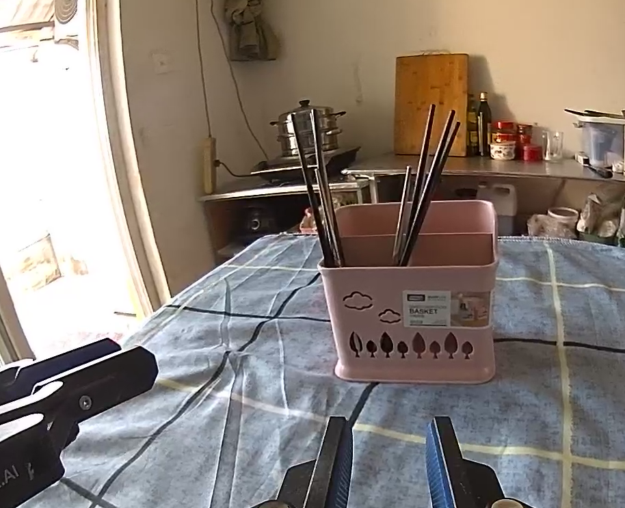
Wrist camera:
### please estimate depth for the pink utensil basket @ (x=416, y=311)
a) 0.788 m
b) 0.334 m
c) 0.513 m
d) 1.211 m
b) 0.334 m

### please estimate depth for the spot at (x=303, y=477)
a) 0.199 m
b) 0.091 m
b) 0.091 m

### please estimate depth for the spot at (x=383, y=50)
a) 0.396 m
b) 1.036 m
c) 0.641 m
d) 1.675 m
d) 1.675 m

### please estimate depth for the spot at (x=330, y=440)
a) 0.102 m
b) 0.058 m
a) 0.102 m

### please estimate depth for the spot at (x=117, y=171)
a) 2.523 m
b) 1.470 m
b) 1.470 m

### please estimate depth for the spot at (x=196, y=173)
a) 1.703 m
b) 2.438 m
a) 1.703 m

